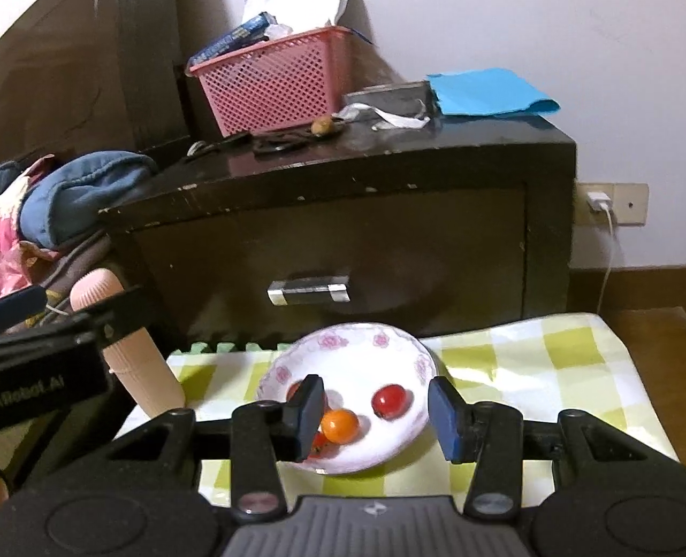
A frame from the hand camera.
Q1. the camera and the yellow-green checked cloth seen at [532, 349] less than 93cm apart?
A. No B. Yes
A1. B. Yes

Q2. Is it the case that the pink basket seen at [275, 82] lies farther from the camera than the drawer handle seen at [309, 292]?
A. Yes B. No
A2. A. Yes

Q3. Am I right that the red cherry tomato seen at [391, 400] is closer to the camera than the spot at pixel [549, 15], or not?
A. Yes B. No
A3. A. Yes

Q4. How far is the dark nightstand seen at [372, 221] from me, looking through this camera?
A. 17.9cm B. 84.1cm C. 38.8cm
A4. C. 38.8cm

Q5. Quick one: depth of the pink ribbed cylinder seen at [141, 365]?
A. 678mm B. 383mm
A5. B. 383mm

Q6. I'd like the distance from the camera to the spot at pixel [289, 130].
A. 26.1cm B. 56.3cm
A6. B. 56.3cm

